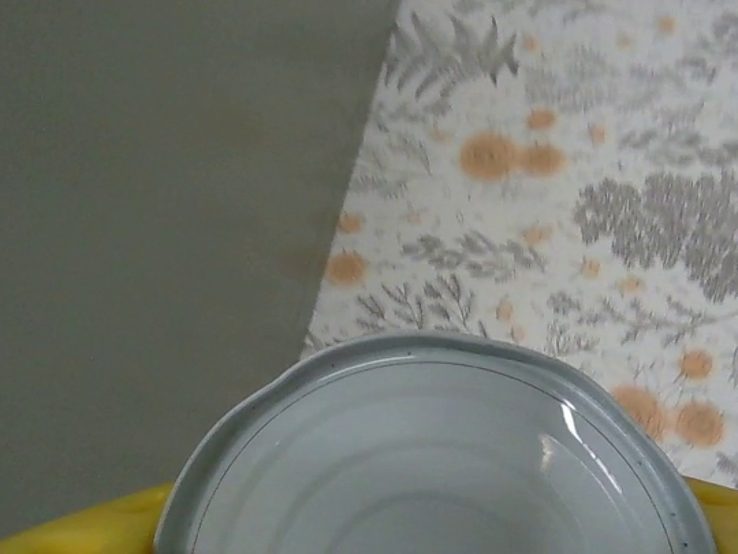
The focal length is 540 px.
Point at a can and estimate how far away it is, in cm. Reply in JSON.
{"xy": [424, 480], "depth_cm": 7.3}
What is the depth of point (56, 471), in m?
0.17
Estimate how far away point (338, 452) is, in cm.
7.3
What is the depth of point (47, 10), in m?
0.15
